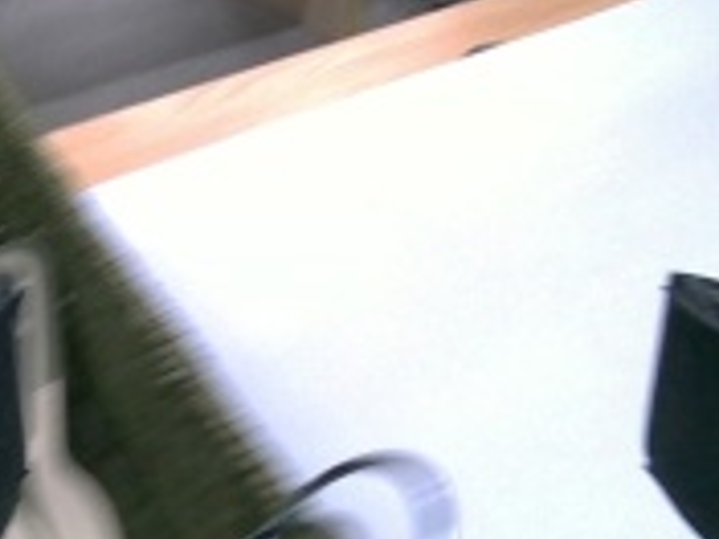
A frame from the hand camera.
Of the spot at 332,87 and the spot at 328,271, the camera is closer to the spot at 328,271.
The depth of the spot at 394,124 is 51.9cm.
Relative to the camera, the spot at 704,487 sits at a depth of 9.3cm.
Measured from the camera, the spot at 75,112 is 164.8cm away.
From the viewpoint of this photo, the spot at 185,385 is 20.6cm away.
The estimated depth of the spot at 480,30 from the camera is 65.7cm.
